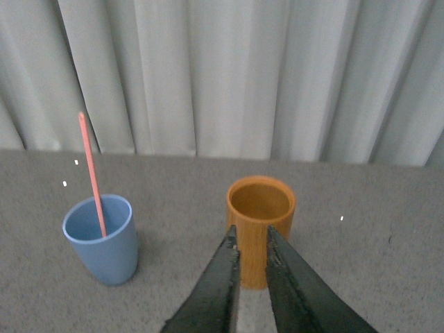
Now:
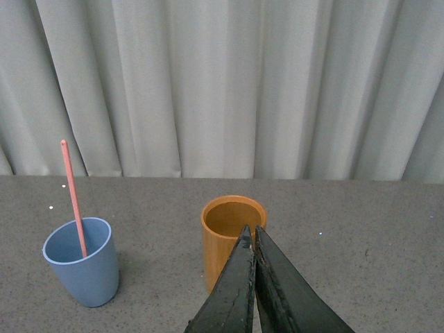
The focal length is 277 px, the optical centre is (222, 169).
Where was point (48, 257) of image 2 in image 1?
[69, 235]
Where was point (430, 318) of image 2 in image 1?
out of view
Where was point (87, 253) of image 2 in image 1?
[107, 232]
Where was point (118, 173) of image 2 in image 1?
[131, 149]
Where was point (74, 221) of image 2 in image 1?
[93, 200]
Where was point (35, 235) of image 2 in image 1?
[50, 211]
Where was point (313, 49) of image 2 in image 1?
[345, 22]
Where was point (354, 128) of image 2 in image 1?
[380, 110]
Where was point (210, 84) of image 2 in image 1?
[231, 58]
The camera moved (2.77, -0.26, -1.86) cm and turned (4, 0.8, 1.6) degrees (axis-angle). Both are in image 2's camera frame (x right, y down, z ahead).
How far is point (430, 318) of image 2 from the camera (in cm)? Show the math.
Match in image 1: out of view, so can't triangulate
Depth ≈ 35.9 cm
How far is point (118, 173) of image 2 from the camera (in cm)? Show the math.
Match in image 1: (131, 149)
Lens distortion: small
Corrected for the turn = (131, 149) rotated by (-4, -0.8, -1.6) degrees = (127, 171)
Parallax in x = 127 - 118 = 9 px, too small to triangulate
Depth ≈ 65.4 cm
